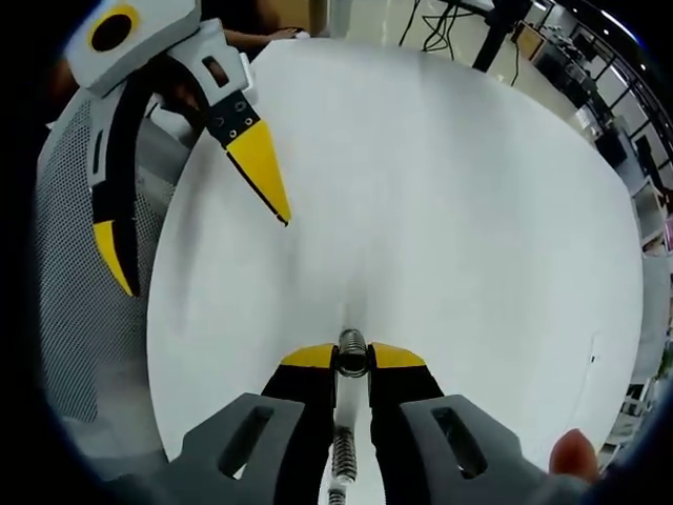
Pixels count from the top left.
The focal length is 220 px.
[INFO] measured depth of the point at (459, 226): 0.173 m
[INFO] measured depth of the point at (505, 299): 0.159 m
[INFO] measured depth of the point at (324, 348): 0.102 m
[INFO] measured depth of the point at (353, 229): 0.168 m
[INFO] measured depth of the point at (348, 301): 0.156 m
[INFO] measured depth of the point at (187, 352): 0.138 m
